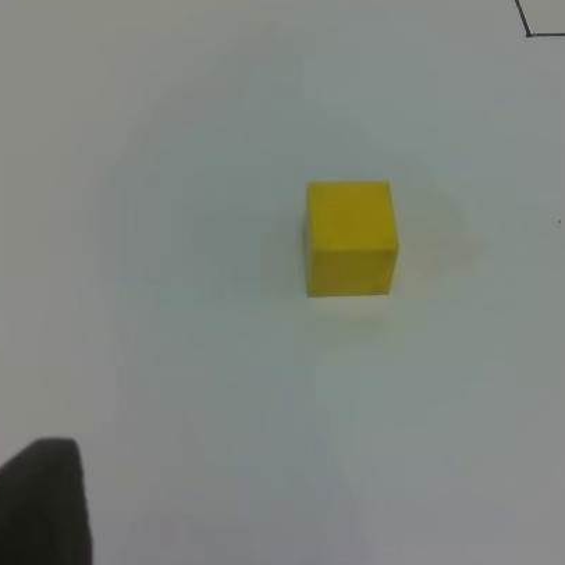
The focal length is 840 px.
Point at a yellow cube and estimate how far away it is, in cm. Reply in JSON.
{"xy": [352, 244], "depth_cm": 37.1}
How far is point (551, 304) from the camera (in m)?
0.41
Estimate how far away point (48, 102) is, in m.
0.47
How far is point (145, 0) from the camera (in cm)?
51.9
